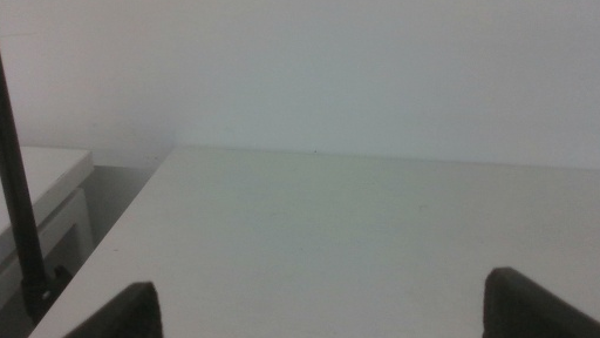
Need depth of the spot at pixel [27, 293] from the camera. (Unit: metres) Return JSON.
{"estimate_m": 0.465}
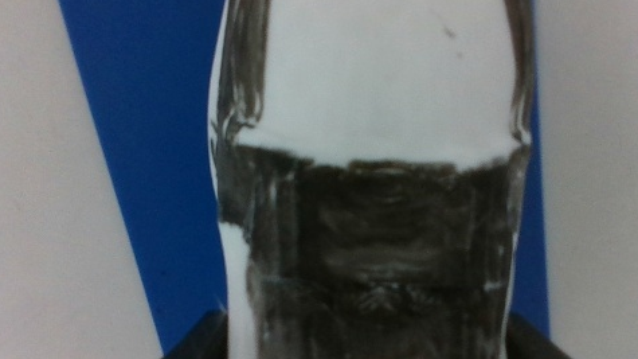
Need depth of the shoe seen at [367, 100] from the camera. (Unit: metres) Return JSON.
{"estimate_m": 0.074}
